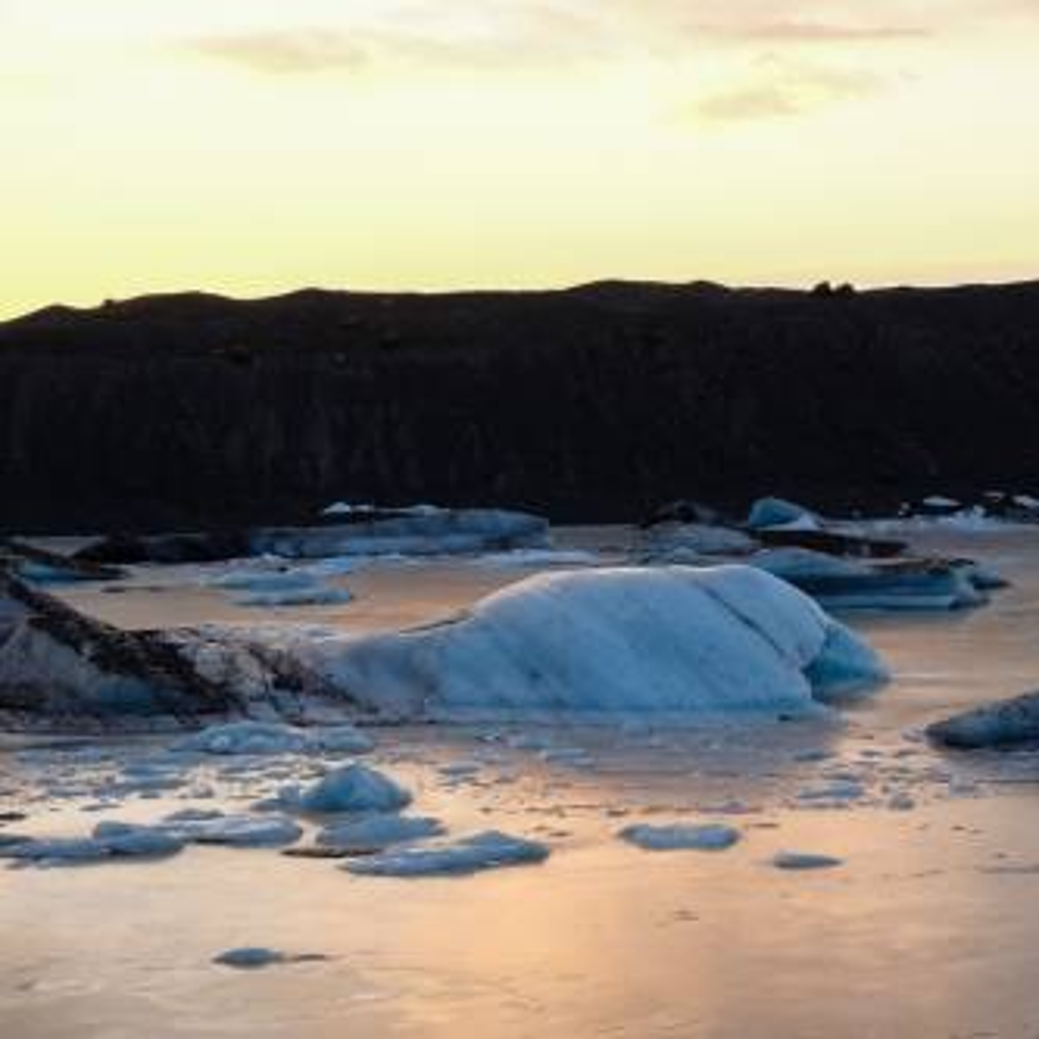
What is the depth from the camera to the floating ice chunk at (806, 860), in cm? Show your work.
Edge pixels: (771, 861), (842, 862)
Physical size across the view ≈ 24.6 cm
Apparent size = √((842 - 771)² + (862 - 861)²) = 71 px
Focal length ≈ 2430 px
Distance from the camera = focal length · physical size / apparent size = 2430 · 24.6 / 71 = 841.9 cm
